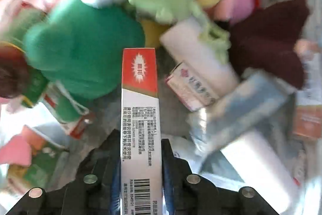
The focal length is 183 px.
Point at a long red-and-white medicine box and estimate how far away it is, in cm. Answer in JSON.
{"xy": [140, 101], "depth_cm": 11.0}
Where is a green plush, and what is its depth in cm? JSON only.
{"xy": [83, 54], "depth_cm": 14.4}
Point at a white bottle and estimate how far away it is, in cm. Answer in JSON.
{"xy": [258, 161], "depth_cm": 13.8}
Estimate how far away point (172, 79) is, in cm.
17.3
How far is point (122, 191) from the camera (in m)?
0.09
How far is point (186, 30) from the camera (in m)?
0.16
